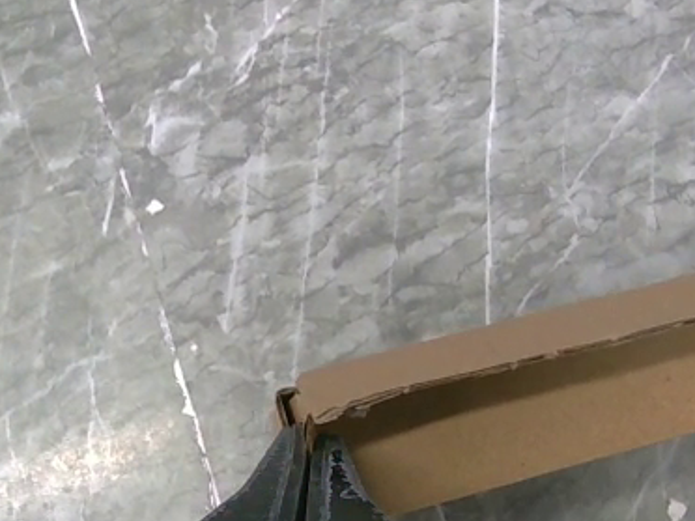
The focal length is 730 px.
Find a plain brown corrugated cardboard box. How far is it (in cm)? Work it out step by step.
Location: (456, 415)
Endpoints: (607, 297), (644, 445)
Size in the image = sqrt((644 - 607)**2 + (445 - 297)**2) = 153 px
Physical size ~ 3.4 cm
Depth = focal length * physical size / size in the image = 730 * 3.4 / 153 = 16.2 cm
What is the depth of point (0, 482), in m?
0.270
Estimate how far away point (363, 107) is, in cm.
31.8
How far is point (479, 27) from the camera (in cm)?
33.2
